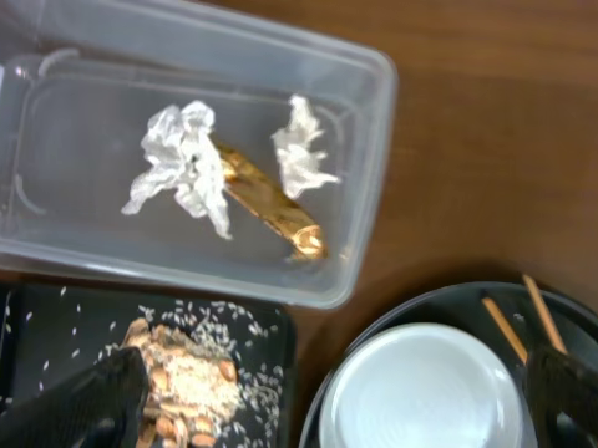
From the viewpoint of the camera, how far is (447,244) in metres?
0.386

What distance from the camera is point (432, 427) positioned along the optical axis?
375mm

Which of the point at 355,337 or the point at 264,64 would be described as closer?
the point at 264,64

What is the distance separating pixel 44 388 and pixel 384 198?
1.155ft

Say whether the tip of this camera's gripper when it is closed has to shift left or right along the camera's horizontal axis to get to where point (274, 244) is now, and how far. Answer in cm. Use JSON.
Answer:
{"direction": "left", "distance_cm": 3.0}

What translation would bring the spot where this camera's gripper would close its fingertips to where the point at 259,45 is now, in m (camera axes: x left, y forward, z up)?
(0.037, 0.213, 0.168)

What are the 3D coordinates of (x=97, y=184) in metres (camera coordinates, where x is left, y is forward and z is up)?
(0.180, 0.382, 0.035)

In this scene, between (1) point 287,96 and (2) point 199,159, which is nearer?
(2) point 199,159

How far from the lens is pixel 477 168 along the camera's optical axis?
0.388 meters

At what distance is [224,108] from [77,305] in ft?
0.725

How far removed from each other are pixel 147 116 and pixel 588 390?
390 millimetres

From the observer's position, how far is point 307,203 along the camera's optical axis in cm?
37.9

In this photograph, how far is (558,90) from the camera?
1.281ft

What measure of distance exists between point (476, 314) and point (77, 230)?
37.8cm

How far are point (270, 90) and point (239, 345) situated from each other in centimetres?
23.8

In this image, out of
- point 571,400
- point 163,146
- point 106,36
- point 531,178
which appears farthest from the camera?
point 531,178

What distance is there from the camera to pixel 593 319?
14.19 inches

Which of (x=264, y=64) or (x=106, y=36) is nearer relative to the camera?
(x=264, y=64)

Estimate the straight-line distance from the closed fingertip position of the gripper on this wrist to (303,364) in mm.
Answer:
303

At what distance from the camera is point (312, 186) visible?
351 mm

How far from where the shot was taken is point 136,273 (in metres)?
0.375

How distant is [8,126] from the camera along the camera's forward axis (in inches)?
14.60

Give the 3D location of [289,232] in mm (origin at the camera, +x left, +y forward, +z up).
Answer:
(7, 352, -7)

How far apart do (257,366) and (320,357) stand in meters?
0.059

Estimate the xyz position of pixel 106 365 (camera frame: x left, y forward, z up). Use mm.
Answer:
(39, 85, -29)

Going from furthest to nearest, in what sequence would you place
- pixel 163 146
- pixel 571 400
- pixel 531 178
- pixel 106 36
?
1. pixel 531 178
2. pixel 106 36
3. pixel 163 146
4. pixel 571 400

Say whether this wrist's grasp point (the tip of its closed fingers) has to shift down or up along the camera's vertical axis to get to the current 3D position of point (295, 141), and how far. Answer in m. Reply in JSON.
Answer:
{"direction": "up", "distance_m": 0.106}
